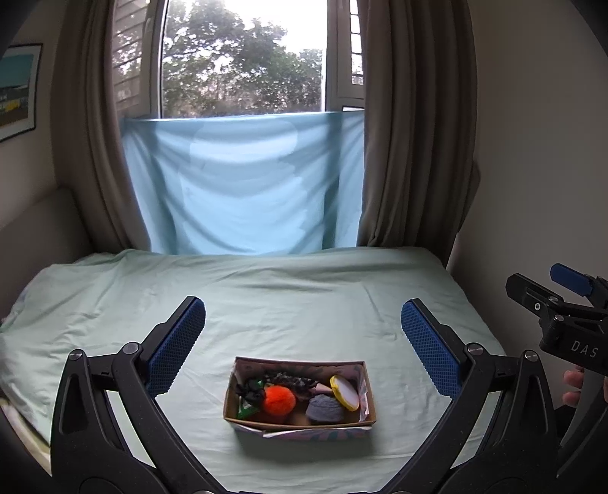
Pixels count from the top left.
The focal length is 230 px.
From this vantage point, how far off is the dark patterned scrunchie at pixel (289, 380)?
45.2 cm

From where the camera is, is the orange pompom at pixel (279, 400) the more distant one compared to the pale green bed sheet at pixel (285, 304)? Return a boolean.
false

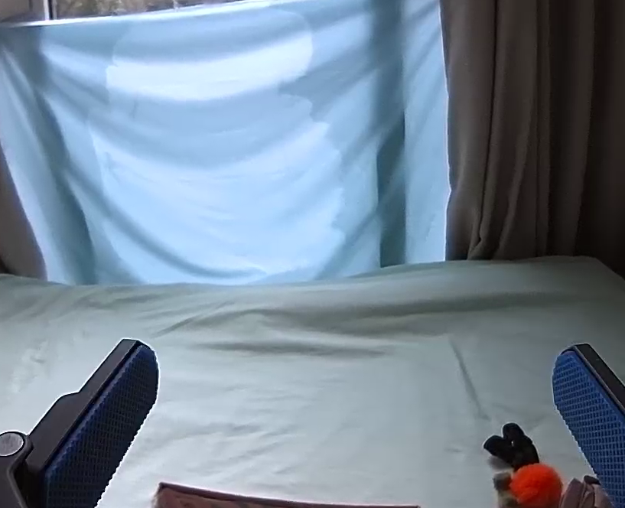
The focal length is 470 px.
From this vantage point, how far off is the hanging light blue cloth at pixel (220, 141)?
107.4 cm

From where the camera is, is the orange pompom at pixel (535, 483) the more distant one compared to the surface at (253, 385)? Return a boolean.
false

